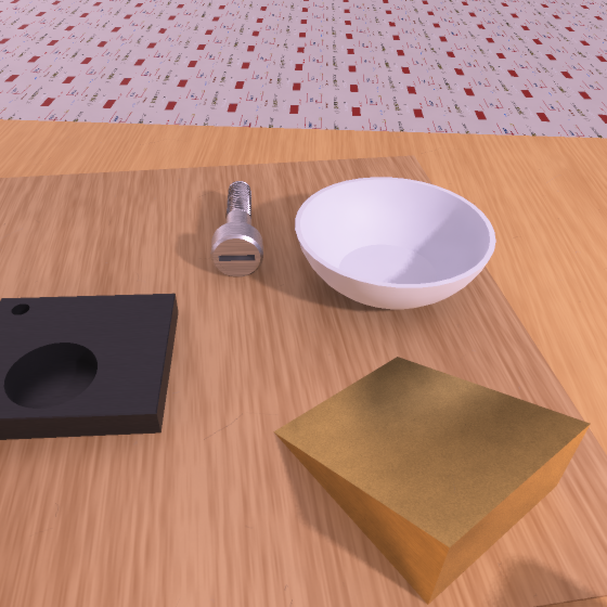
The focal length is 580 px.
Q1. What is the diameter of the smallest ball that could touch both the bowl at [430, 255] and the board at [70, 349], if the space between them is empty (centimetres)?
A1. 7.2

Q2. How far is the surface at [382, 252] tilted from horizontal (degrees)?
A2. 0

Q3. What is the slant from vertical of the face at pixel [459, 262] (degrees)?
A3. 42

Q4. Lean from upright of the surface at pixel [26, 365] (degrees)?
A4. 0

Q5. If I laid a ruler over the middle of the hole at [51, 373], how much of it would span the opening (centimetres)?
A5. 4.1

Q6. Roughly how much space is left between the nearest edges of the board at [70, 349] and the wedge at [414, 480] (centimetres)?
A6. 5.0

